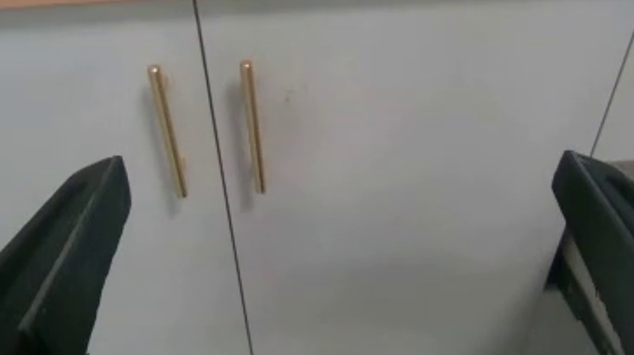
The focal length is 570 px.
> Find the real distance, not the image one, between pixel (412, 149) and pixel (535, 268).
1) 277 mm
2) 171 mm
1
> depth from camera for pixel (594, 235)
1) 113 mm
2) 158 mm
1
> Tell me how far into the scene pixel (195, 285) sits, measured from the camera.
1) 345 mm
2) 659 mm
2
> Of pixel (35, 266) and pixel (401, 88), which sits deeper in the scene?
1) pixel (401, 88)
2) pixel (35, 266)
1
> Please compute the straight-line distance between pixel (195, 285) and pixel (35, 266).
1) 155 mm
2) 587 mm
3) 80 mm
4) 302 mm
2
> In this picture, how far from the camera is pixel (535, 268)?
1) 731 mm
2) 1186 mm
1
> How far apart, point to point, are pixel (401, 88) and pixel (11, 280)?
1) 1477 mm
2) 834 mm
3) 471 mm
3
